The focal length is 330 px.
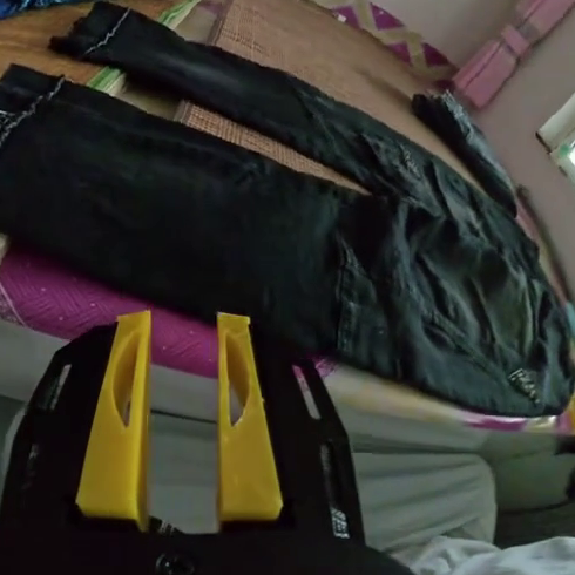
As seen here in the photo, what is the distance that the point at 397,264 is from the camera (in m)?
0.41

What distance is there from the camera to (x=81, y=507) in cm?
4.9

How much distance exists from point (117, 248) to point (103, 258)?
14mm

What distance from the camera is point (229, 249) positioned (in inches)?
11.08

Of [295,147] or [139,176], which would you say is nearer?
[139,176]

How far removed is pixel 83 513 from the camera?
0.159 ft

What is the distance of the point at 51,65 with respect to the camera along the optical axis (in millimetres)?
276

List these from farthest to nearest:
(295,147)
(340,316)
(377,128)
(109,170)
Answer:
(377,128) > (295,147) > (340,316) > (109,170)

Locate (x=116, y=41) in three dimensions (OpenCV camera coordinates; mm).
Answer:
(-205, -349, 347)

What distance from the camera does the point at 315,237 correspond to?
0.36 m

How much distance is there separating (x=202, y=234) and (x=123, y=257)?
7.3 cm

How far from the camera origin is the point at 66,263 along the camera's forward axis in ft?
0.64

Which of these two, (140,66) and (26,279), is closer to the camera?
(26,279)

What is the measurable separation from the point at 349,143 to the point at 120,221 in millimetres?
446

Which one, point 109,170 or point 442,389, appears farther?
point 442,389

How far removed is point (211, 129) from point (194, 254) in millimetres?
201

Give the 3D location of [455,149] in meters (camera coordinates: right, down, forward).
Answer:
(0.579, -0.448, 1.017)

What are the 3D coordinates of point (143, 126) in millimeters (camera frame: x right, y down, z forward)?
(-135, -167, 292)

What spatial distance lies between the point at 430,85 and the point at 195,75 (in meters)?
2.33

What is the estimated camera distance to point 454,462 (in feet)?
2.17

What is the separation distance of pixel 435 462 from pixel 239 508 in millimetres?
739

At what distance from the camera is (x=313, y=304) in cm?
31.3

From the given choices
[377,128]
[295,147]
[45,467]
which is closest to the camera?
[45,467]
